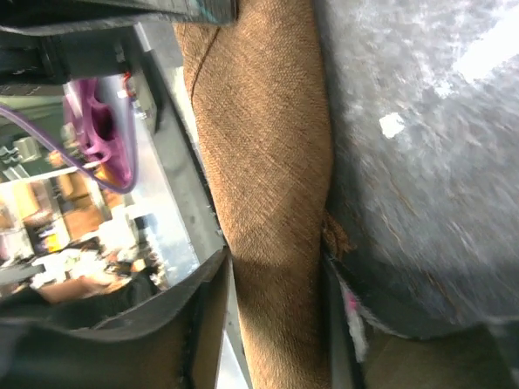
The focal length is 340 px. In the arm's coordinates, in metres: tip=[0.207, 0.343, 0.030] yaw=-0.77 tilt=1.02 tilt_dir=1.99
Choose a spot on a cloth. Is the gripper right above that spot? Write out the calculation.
Cloth: pixel (255, 71)
Where the gripper would land: (314, 240)
Error right in the image: about -0.011 m
Error up in the image: about 0.074 m
Image right, in the arm's axes = (cos(yaw), sin(yaw)) = (cos(-0.77), sin(-0.77)) = (0.718, -0.696)
Image up, in the arm's axes = (-sin(yaw), cos(yaw)) = (0.696, 0.718)
Move = error right * image right + error up * image up = -0.011 * (0.718, -0.696) + 0.074 * (0.696, 0.718) = (0.044, 0.061) m
New position = tip + move = (0.207, 0.343) + (0.044, 0.061) = (0.251, 0.404) m
Length of the move = sqrt(0.044^2 + 0.061^2) = 0.075 m
Lined up (within 0.02 m)? 0.075 >= 0.02, so no
